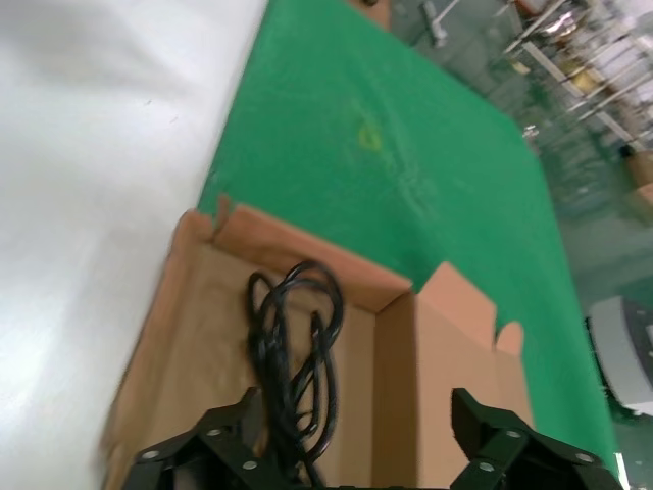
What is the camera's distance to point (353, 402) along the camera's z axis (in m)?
0.34

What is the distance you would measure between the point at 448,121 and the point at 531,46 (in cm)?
393.7

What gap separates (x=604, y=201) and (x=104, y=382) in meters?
4.00

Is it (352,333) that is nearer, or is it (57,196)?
(57,196)

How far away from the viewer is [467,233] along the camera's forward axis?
1.773ft

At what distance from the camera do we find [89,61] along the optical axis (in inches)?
13.77

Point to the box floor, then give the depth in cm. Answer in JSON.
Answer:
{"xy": [355, 373], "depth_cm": 35.0}

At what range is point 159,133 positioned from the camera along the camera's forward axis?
0.36m

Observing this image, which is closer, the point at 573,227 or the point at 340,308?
the point at 340,308

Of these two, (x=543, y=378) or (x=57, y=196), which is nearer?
(x=57, y=196)

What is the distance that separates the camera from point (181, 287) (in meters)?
0.28

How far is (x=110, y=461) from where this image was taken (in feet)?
0.65

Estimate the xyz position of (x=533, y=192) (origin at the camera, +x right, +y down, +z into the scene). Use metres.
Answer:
(0.369, -0.099, 0.717)

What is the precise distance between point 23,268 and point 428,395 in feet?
1.00

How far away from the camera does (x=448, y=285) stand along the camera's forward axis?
0.40m

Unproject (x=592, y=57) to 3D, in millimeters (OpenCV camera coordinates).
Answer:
(2402, -1729, 3600)

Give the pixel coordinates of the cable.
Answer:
(291, 336)

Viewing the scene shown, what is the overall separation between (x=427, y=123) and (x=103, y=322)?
520mm

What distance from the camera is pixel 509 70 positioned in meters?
3.64
